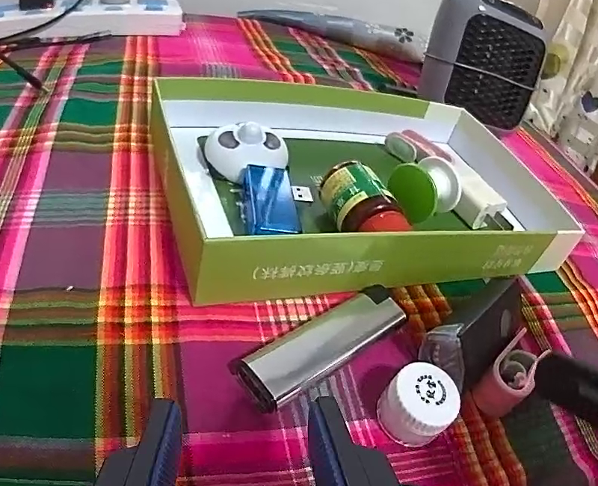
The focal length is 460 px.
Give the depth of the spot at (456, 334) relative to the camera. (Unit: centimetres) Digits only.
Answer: 16.4
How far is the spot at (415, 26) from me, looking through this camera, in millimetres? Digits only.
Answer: 746
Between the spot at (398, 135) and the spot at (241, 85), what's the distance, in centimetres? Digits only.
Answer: 11.1
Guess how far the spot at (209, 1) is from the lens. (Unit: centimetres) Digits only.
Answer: 61.2
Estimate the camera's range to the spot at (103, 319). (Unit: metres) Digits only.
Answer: 0.158
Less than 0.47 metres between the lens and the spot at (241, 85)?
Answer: Yes.
